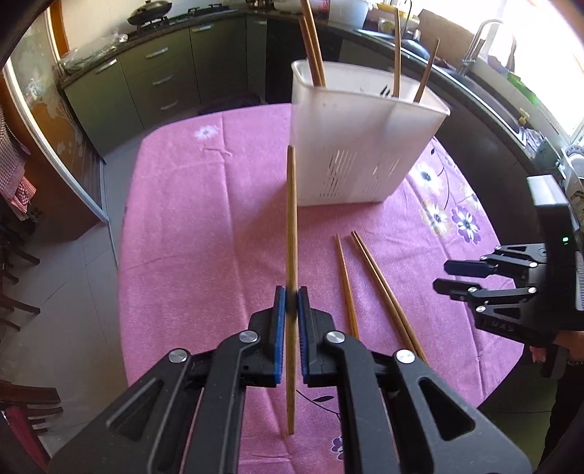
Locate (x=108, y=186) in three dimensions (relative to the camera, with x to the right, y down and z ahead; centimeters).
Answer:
(-122.1, -35.0, 111.5)

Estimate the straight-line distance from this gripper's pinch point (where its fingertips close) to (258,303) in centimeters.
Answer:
9.6

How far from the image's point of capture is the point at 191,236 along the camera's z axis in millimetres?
243

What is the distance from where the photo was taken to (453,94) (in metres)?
0.45

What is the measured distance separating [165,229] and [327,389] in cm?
25.4

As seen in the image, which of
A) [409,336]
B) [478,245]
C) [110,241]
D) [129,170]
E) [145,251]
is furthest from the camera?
[129,170]

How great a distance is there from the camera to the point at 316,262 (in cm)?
24.1

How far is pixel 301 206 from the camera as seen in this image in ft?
0.89

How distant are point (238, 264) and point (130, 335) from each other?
15.3cm

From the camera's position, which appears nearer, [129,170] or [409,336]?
[409,336]

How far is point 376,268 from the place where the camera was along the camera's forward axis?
0.24 meters

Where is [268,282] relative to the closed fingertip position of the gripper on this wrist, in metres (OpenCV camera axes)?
(-0.021, 0.010, 0.097)

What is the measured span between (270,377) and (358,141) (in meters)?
0.18

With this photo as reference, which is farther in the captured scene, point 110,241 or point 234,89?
point 234,89

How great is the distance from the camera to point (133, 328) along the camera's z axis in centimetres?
18.8

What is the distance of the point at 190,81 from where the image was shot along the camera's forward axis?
116.7 cm

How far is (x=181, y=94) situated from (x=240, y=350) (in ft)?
5.69

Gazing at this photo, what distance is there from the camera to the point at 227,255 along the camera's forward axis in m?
0.24

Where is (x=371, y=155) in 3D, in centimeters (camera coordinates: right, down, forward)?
(7.8, -8.0, 19.4)

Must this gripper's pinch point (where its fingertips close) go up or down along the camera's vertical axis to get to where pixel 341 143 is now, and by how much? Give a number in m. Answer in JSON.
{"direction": "up", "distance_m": 0.117}

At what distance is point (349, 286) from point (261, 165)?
194 millimetres

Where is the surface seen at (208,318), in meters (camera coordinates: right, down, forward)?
(-0.082, 0.080, 0.205)

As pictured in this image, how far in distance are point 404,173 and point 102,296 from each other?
130.4cm

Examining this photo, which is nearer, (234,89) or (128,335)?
(128,335)

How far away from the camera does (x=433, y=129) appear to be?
161 mm

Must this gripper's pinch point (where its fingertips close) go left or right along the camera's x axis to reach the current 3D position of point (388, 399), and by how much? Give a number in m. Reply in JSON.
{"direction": "right", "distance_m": 0.035}

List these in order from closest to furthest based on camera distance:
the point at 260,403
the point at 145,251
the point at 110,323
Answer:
the point at 260,403 < the point at 145,251 < the point at 110,323
